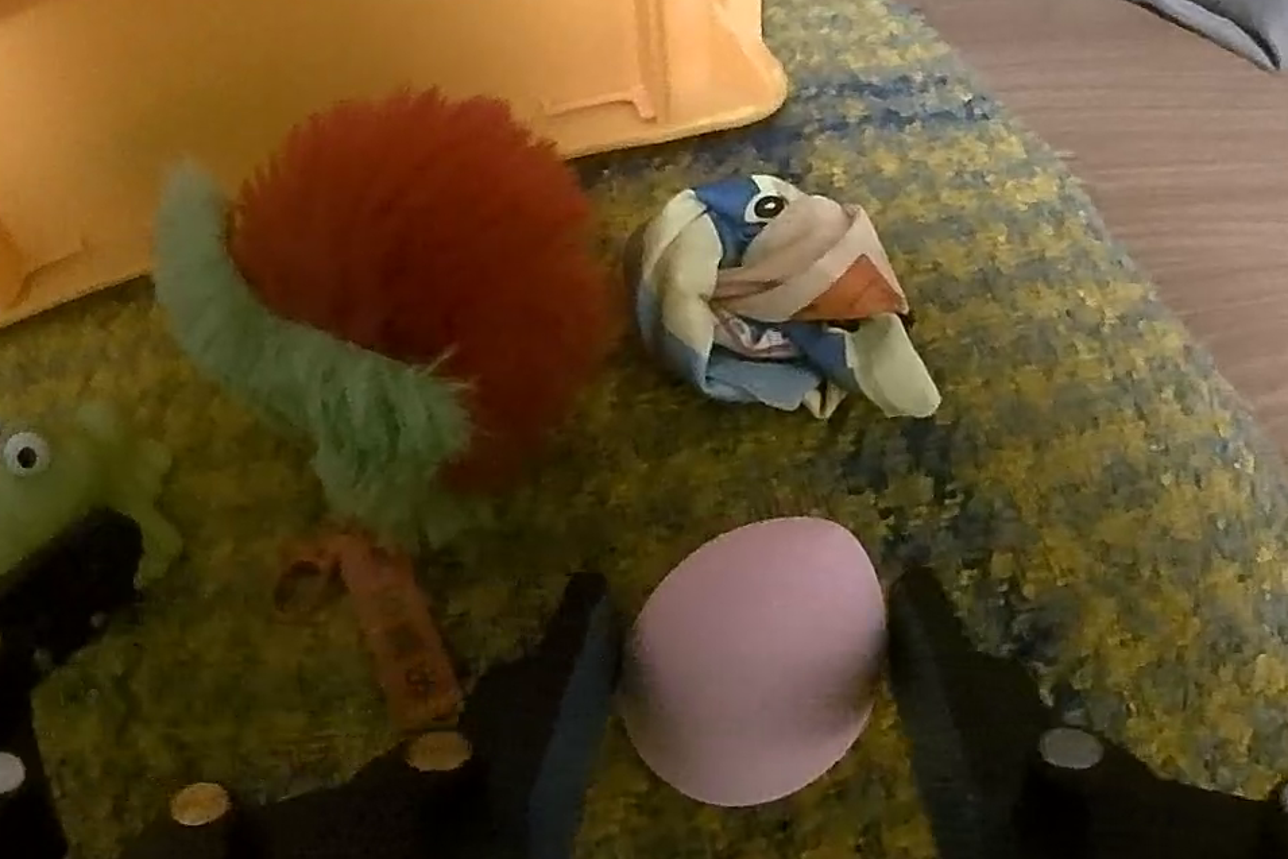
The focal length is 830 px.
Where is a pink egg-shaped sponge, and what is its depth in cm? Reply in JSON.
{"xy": [755, 652], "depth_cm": 10.3}
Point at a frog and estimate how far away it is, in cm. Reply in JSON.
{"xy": [51, 475], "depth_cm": 11.4}
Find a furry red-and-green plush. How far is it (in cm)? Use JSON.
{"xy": [403, 291], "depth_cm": 11.8}
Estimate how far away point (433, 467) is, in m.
0.12
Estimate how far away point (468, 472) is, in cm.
13.5
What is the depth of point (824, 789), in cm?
12.1
